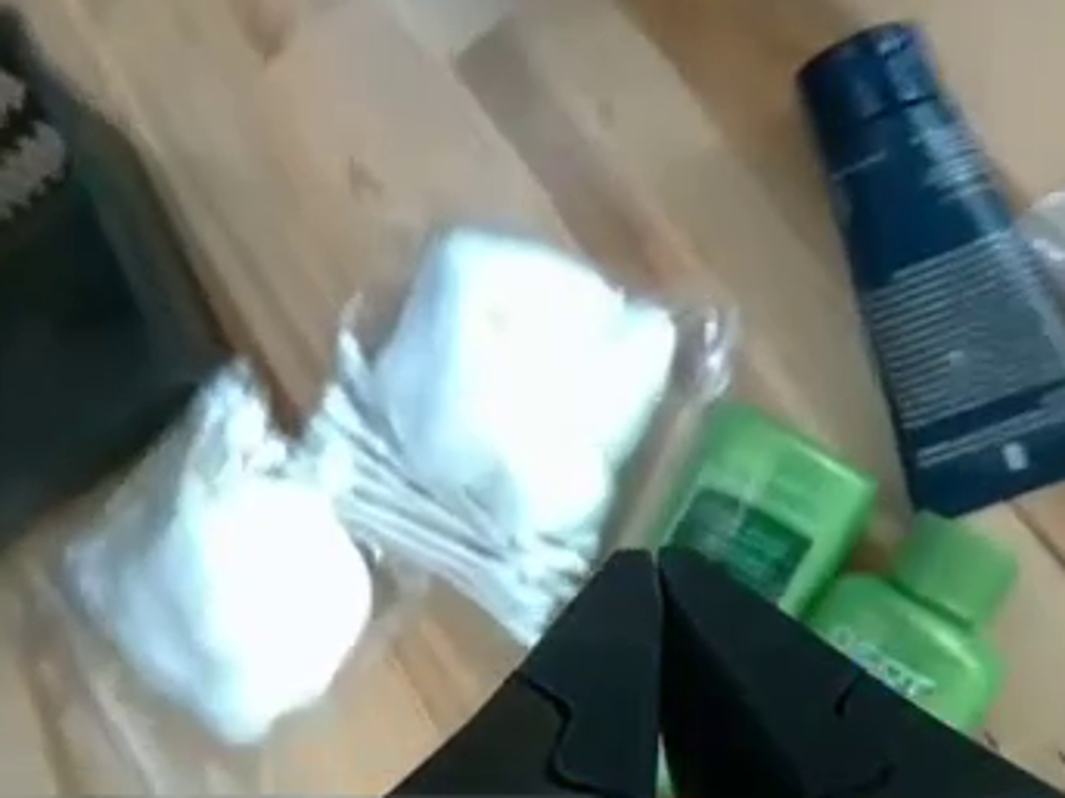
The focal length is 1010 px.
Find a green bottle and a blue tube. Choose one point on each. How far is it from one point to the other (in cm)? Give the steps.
Green bottle: pixel (901, 622), depth ≈ 19.9 cm
Blue tube: pixel (1004, 420), depth ≈ 21.0 cm
Offset across the image ≈ 4.7 cm
Depth offset = 21.0 - 19.9 = 1.1 cm
Distance = √(offset across the image² + depth offset²) = √(4.7² + 1.1²) = 4.8 cm
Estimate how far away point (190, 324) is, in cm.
26.8
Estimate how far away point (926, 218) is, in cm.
20.6
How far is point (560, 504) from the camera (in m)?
0.230
